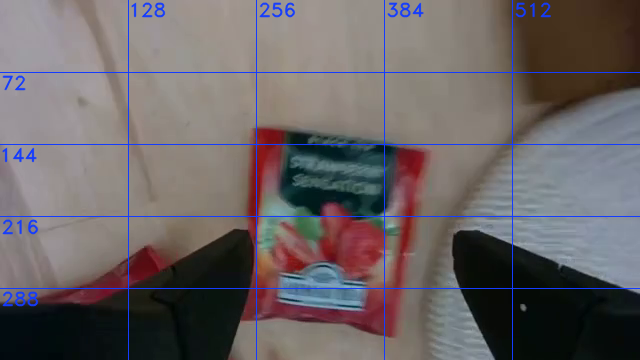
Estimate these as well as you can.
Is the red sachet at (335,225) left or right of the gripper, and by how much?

Measured sideways from the fingers, the position of the red sachet at (335,225) is 0.5 centimeters to the left.

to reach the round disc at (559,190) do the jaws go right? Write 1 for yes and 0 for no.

1

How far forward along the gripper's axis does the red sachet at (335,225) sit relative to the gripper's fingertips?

Ignoring sideways offset, the red sachet at (335,225) is ahead of the fingertips along the approach axis by 1.4 centimeters.

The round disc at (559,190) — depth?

From the lens, the round disc at (559,190) is about 12.7 centimeters away.

